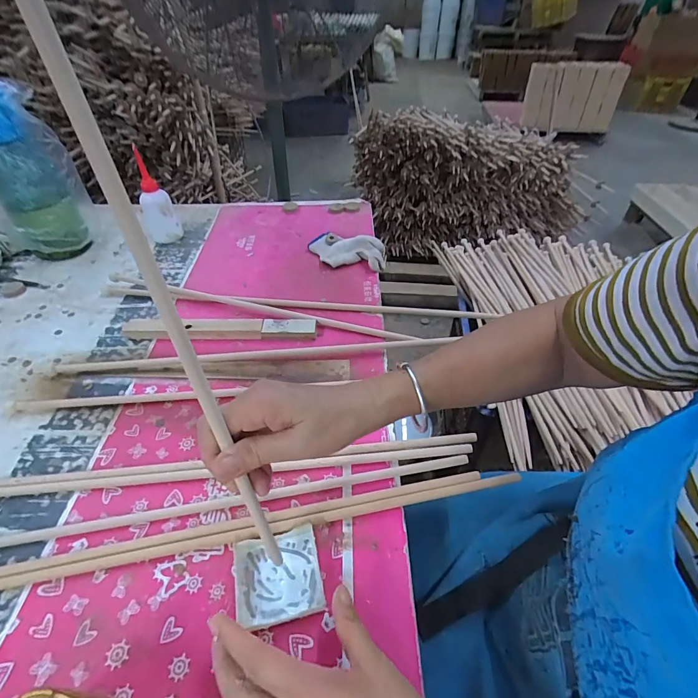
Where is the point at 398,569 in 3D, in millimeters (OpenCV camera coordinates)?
(47, 208, 362)

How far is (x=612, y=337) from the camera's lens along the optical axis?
29.8cm

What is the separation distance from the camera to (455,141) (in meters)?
1.41

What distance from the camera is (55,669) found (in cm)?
31.3

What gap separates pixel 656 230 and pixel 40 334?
103.46 inches

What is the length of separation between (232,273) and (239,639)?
23.27 inches

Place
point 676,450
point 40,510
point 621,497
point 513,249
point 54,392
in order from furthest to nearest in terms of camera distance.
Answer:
point 513,249 > point 54,392 > point 40,510 > point 621,497 > point 676,450

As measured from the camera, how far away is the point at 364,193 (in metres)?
1.56

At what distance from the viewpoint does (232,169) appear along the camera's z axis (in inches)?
70.42

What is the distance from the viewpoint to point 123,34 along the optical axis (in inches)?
43.11

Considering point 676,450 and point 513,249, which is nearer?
point 676,450

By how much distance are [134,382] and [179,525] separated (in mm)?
226

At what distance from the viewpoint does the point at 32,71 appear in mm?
1076

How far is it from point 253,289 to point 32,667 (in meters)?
0.53

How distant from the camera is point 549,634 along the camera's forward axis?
30.7 centimetres

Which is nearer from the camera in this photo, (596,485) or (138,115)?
(596,485)

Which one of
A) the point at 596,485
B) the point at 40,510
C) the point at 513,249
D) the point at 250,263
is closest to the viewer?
the point at 596,485

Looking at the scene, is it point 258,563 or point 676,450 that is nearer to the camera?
point 676,450

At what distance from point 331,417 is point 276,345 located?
0.31 meters

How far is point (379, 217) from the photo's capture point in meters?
1.62

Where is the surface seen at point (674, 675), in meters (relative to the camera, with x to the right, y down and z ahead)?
(0.147, 0.147, 0.174)

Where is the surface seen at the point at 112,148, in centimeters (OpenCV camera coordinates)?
(-74.1, -62.8, 120.6)

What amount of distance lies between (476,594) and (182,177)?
1.43 m
